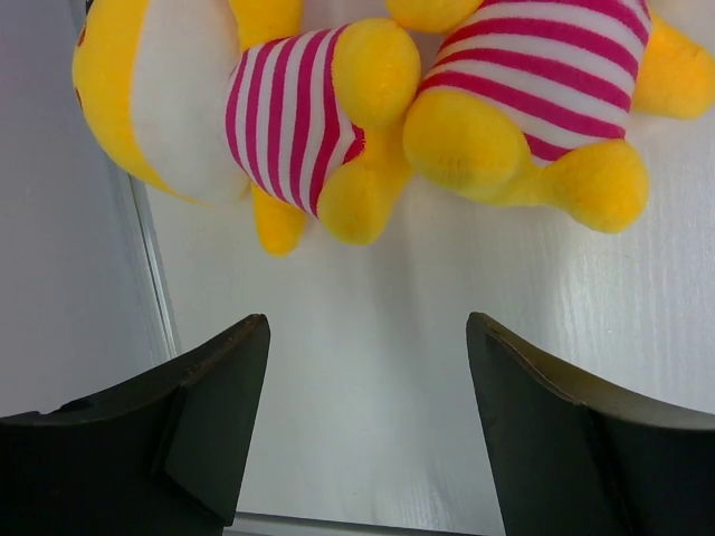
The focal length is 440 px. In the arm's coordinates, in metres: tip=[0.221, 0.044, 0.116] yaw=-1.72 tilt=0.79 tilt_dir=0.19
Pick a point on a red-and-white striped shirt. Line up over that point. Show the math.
Red-and-white striped shirt: at (556, 61)
Going straight down, the gripper lands at: (427, 279)
Error right in the picture ~ 0.058 m
Error up in the picture ~ 0.088 m
Picture right, in the arm's axes = (cos(yaw), sin(yaw)) = (cos(-1.72), sin(-1.72)) = (-0.149, -0.989)
Picture up, in the arm's axes = (-sin(yaw), cos(yaw)) = (0.989, -0.149)
Move = error right * picture right + error up * picture up = 0.058 * (-0.149, -0.989) + 0.088 * (0.989, -0.149) = (0.078, -0.070) m
Target = tip + move = (0.221, 0.044) + (0.078, -0.070) = (0.299, -0.026) m
Length of the move = sqrt(0.078**2 + (-0.070)**2) = 0.105 m
Lined up before the move (within 0.02 m)? 0.105 >= 0.02, so no
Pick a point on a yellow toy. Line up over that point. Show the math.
Yellow toy: at (205, 94)
Going straight down, the gripper lands at: (427, 279)
Error right in the picture ~ -0.086 m
Error up in the picture ~ 0.090 m
Picture right, in the arm's axes = (cos(yaw), sin(yaw)) = (cos(-1.72), sin(-1.72)) = (-0.149, -0.989)
Picture up, in the arm's axes = (-sin(yaw), cos(yaw)) = (0.989, -0.149)
Move = error right * picture right + error up * picture up = -0.086 * (-0.149, -0.989) + 0.090 * (0.989, -0.149) = (0.102, 0.072) m
Target = tip + move = (0.221, 0.044) + (0.102, 0.072) = (0.323, 0.116) m
Length of the move = sqrt(0.102**2 + 0.072**2) = 0.125 m
Lined up before the move (within 0.02 m)? 0.125 >= 0.02, so no
